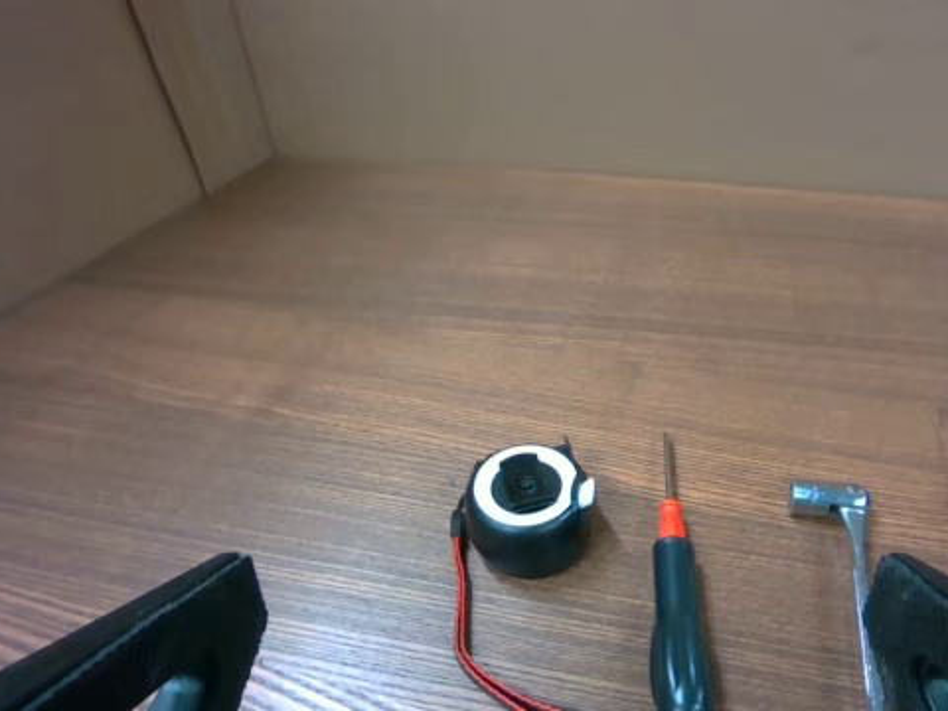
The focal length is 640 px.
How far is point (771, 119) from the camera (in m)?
0.551
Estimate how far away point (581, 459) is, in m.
0.329
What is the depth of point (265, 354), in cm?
41.4
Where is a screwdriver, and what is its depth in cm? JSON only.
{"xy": [680, 674], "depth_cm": 22.0}
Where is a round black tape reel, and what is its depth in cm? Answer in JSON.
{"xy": [532, 490], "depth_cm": 27.0}
